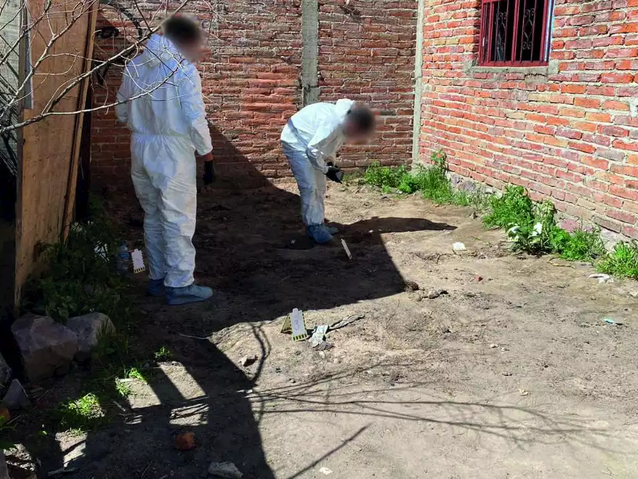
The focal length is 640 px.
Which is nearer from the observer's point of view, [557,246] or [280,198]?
[557,246]

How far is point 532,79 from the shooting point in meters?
6.49

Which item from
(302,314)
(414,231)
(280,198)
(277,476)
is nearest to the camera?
(277,476)

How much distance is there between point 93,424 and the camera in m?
3.18

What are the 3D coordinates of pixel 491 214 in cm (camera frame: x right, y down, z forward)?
(188, -27, 690)

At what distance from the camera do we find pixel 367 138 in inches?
268

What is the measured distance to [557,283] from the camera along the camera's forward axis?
199 inches

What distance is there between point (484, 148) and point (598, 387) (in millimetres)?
4532

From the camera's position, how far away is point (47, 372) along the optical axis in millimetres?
3636

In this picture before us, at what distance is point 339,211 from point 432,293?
3.12 metres

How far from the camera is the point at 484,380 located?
11.5 feet

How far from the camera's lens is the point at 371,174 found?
923 centimetres

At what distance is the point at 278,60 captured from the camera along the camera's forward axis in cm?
874

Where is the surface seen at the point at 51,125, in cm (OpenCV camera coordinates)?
(-168, -72, 413)

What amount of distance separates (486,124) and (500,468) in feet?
17.7

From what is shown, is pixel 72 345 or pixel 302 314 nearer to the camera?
pixel 72 345

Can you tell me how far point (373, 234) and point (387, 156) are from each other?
2.97 metres

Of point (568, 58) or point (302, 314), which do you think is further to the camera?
point (568, 58)

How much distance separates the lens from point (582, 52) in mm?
5755

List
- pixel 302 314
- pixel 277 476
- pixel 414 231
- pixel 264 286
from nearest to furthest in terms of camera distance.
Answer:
1. pixel 277 476
2. pixel 302 314
3. pixel 264 286
4. pixel 414 231

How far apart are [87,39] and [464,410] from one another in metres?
3.81

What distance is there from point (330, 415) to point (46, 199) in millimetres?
2437

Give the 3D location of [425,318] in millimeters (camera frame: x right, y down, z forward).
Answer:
(746, 551, 4451)
